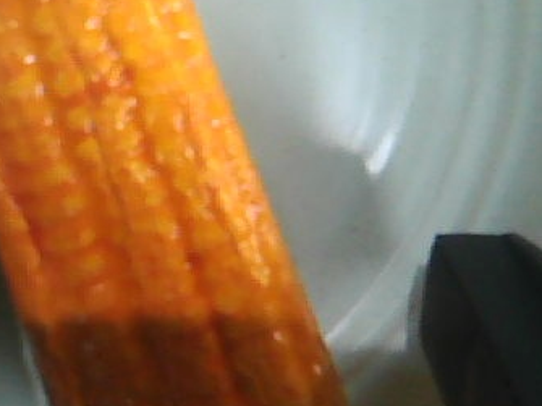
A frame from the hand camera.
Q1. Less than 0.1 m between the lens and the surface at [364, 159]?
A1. Nope

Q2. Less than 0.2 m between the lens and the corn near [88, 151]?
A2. Yep

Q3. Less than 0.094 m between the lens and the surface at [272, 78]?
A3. Nope

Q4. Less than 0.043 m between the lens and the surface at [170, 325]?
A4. Nope

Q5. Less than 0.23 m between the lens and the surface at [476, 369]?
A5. Yep

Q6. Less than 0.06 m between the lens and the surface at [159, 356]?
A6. Nope

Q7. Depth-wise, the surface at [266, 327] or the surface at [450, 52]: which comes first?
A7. surface at [266, 327]

